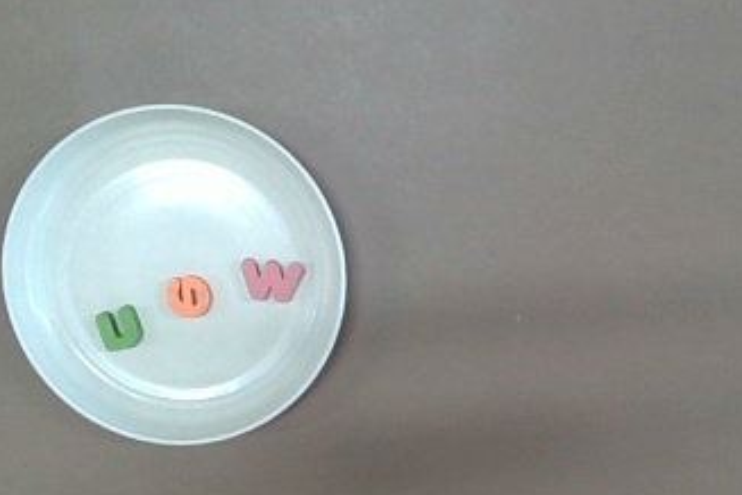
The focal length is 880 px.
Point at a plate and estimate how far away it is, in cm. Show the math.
Location: (171, 244)
Edge pixels: (3, 274), (343, 274)
Apparent span = 343 − 3 = 340 px
Actual span ≈ 19.7 cm
Distance = focal length × actual span / apparent span = 880 × 19.7 / 340 = 51.0 cm
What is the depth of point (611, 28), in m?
0.51
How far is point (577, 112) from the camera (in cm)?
51.5
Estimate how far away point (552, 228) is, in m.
0.53
